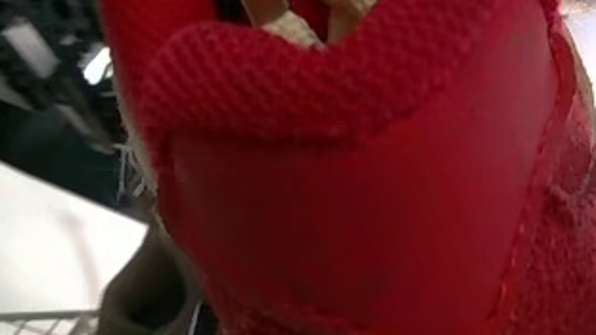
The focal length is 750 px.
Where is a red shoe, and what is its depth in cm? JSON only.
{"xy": [386, 198], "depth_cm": 5.7}
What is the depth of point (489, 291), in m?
0.063
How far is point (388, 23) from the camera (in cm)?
5.6
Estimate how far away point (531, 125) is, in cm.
6.2
